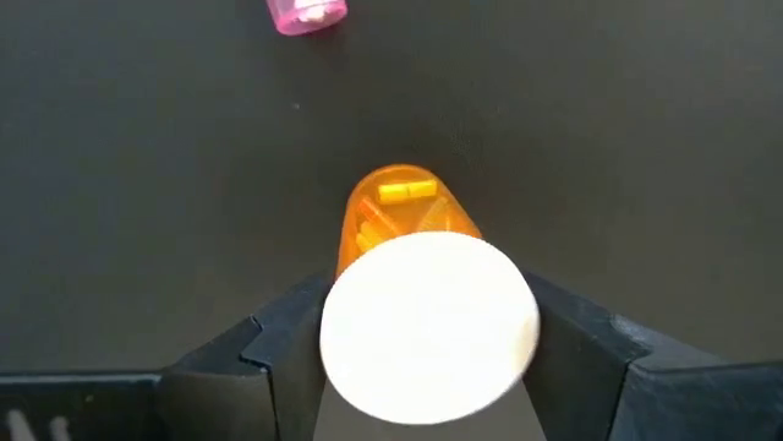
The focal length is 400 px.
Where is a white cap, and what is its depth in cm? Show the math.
Position in the image: (431, 319)
Opposite edges: (321, 327), (538, 327)
Size in the image = 538 − 321 = 217 px
Actual size ≈ 4.3 cm
Depth = focal length × actual size ÷ size in the image = 400 × 4.3 ÷ 217 = 7.9 cm
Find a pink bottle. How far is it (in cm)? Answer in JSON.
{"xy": [297, 25], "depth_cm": 12.2}
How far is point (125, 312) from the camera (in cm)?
16.5
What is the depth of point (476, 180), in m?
0.141
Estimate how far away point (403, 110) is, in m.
0.138
